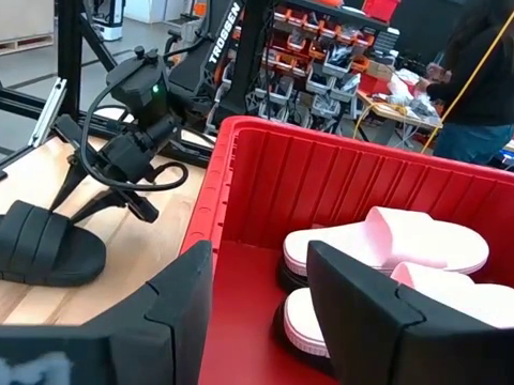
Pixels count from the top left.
**How far are the pincers' tips from the pink slide at [398, 235]? A rough figure will do.**
About 393 millimetres from the pink slide at [398, 235].

**The black slide at [25, 246] — depth? A rough figure will do.**
Around 384 millimetres.

**How far are you from the bin at [296, 178]? Measure from the fingertips. A rough figure will do.**
Estimated at 413 millimetres.

**State the lateral offset of the black slide at [25, 246] with respect to the gripper tips. A rough figure will do.**
About 235 millimetres to the left, I think.

